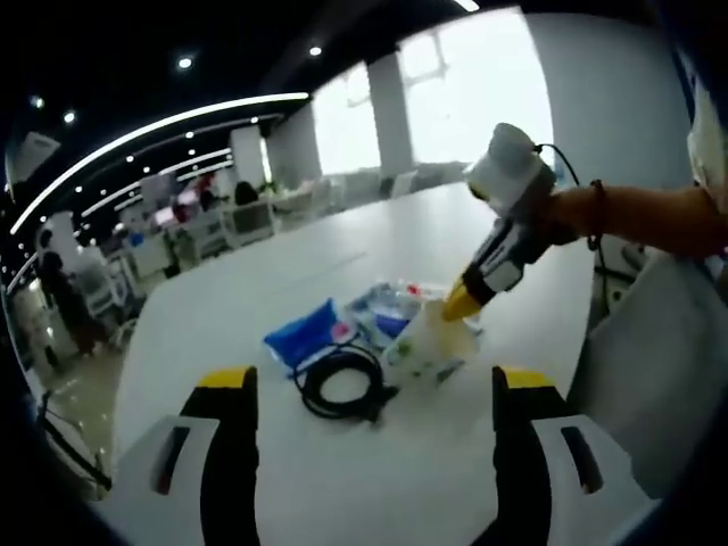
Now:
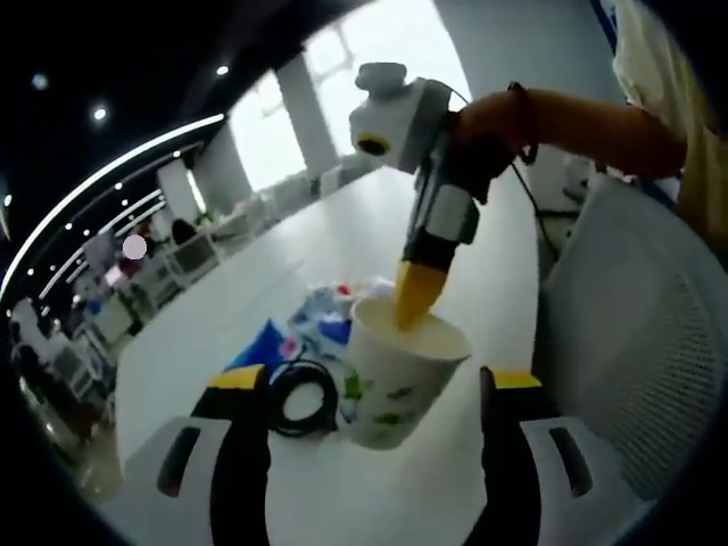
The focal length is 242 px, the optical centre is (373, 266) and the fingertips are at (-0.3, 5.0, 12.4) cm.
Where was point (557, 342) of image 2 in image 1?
[595, 384]
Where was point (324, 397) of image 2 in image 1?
[370, 385]
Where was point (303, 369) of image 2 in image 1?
[350, 354]
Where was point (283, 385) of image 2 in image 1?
[325, 367]
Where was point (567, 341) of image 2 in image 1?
[601, 387]
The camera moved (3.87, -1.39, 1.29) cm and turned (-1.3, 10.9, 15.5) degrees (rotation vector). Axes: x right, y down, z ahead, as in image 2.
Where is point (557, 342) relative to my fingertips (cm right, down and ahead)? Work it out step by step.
In image 1: (595, 384)
Lens distortion: too large to triangulate
Depth by eye: about 19.6 cm
Right of the camera: about 20.0 cm
Down from the camera: about 8.2 cm
From the fingertips = (right, down, depth) - fingertips = (20.0, 8.2, 19.6) - (-0.3, 5.0, 12.4) = (20.3, 3.2, 7.2) cm
Between the fingers? no
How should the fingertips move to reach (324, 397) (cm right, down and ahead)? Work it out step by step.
In image 1: (370, 385)
Lens distortion: too large to triangulate
Depth by eye: about 24.2 cm
Right of the camera: about -5.5 cm
Down from the camera: about 14.8 cm
From the fingertips = (right, down, depth) - fingertips = (-5.5, 14.8, 24.2) - (-0.3, 5.0, 12.4) = (-5.2, 9.8, 11.8) cm
Between the fingers? no
